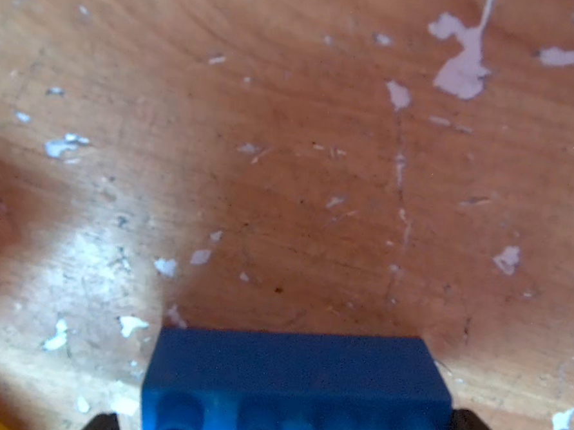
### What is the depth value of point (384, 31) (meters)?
0.085

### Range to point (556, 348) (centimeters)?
11.3

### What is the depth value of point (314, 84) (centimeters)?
8.8

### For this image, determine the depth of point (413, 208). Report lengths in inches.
3.9

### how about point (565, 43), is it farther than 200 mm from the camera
no

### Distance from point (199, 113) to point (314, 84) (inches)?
1.0

